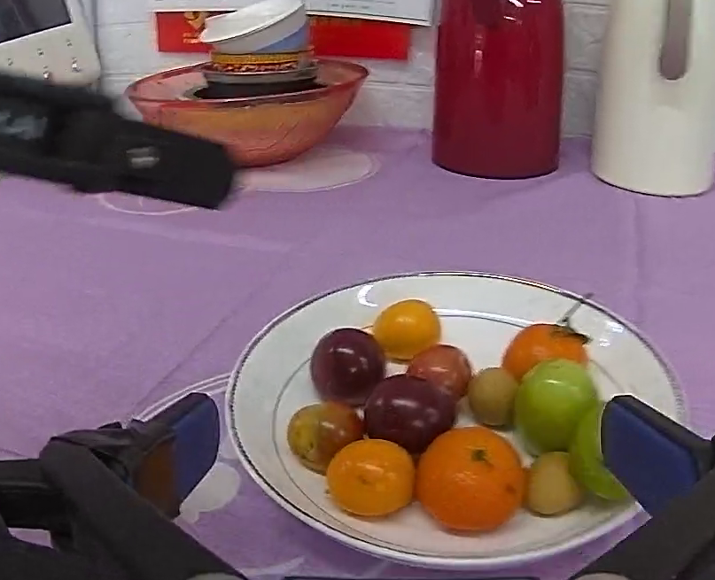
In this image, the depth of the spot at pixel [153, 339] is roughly 381mm.
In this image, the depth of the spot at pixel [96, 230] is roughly 529mm.
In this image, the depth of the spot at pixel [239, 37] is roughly 593mm.
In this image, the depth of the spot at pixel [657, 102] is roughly 533mm.
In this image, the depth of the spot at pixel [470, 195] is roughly 574mm.
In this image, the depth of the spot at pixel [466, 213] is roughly 539mm.
